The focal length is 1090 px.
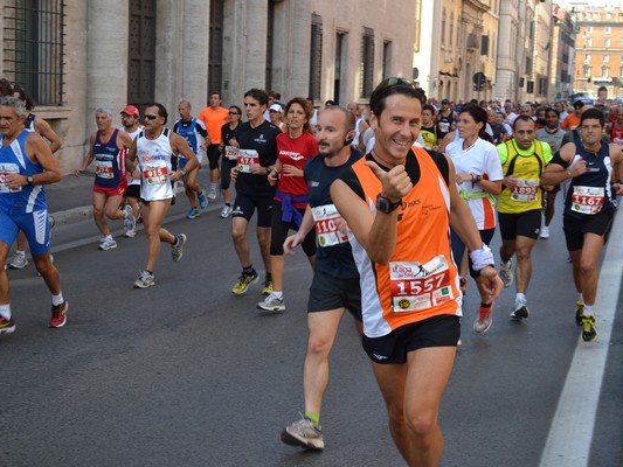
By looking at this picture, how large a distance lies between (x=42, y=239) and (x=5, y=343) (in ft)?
2.76

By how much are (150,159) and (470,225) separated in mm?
6341

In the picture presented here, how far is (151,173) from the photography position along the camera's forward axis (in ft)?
34.1

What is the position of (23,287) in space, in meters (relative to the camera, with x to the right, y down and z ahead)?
(-2.61, 0.49, 9.93)

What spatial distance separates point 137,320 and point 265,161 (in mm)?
1931

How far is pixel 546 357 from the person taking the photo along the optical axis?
7781mm

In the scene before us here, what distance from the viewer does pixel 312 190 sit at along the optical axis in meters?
6.39

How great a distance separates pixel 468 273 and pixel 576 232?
3.01m

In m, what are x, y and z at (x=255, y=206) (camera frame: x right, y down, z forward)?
(-0.50, -0.24, 9.72)

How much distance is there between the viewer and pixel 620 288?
10.7 metres

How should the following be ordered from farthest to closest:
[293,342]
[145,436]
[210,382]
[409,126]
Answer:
[293,342]
[210,382]
[145,436]
[409,126]

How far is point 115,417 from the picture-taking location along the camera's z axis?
598 cm

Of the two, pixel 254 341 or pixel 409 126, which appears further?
pixel 254 341

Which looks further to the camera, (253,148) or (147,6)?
(147,6)

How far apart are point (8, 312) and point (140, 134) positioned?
10.8ft

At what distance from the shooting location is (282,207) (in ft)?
29.6

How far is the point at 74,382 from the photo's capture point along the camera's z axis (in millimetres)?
6714

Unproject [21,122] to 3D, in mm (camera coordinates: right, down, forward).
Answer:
(-2138, -823, 8081)

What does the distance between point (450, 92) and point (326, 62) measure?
94.3 feet

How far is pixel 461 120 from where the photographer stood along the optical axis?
849 centimetres

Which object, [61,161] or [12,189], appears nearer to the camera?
[12,189]

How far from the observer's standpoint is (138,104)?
2403 cm

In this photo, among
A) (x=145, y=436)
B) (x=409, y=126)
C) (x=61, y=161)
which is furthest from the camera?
(x=61, y=161)
